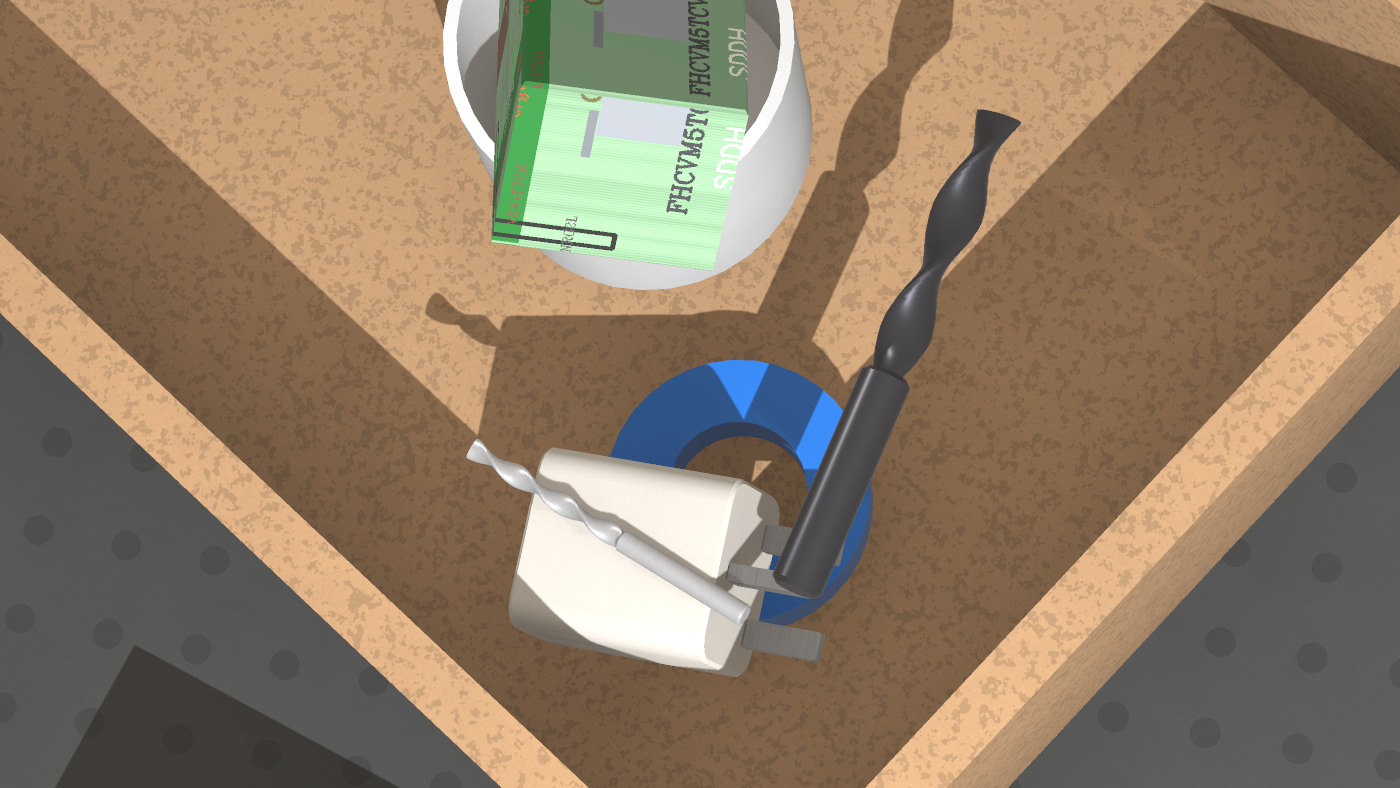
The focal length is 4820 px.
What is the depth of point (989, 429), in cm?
112.3
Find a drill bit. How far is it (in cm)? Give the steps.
Location: (885, 378)
Endpoints: (793, 592), (1000, 113)
Apparent size = sqrt((1000 - 793)^2 + (592 - 113)^2) = 522 px
Real size: about 11.7 cm
Depth = focal length * real size / apparent size = 4820 * 11.7 / 522 = 108.0 cm
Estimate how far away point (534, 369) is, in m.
1.134
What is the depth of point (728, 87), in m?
0.943
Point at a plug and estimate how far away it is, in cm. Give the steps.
Location: (631, 599)
Endpoints: (659, 662), (694, 471)
Apparent size = sqrt((694 - 659)^2 + (662 - 471)^2) = 194 px
Real size: about 4.3 cm
Depth = focal length * real size / apparent size = 4820 * 4.3 / 194 = 106.8 cm
